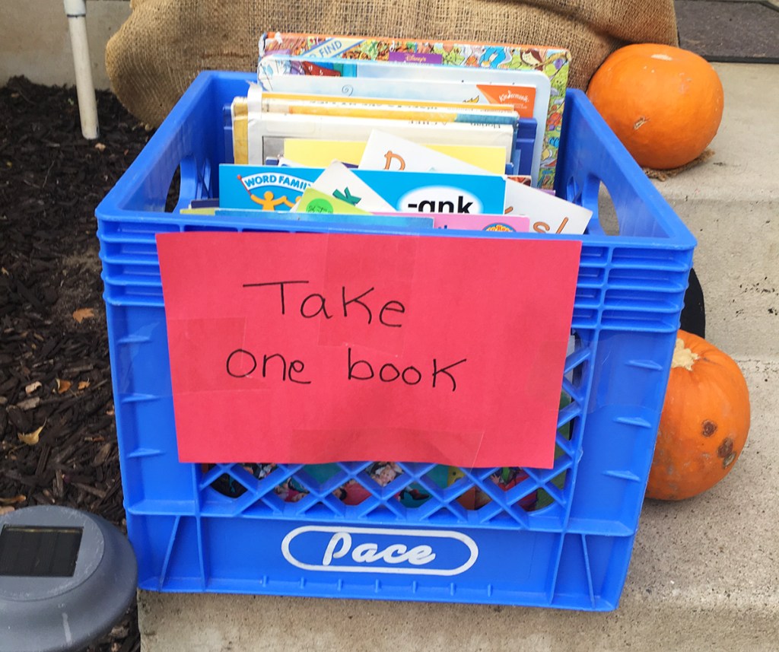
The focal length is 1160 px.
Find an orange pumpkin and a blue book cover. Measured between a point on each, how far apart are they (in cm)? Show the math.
Orange pumpkin: pixel (698, 421), depth ≈ 100.6 cm
Blue book cover: pixel (380, 181), depth ≈ 87.4 cm
Offset across the image ≈ 33.5 cm
Depth offset = 100.6 - 87.4 = 13.2 cm
Distance = √(offset across the image² + depth offset²) = √(33.5² + 13.2²) = 36.0 cm
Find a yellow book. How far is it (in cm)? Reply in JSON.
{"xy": [356, 151], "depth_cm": 92.1}
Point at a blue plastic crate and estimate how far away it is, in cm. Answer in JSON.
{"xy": [391, 530], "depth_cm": 83.9}
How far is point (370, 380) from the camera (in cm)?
77.4
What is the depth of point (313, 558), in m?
0.857
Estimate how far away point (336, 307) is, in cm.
75.0
